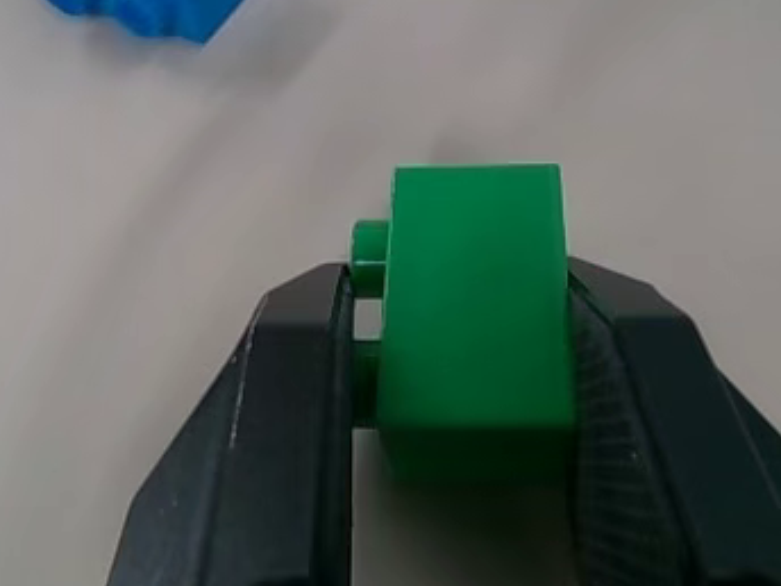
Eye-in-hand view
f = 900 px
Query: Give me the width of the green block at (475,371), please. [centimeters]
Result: Roughly 1.8 centimeters
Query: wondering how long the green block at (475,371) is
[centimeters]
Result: Roughly 3.2 centimeters
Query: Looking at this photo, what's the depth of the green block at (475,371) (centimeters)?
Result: Roughly 8.3 centimeters
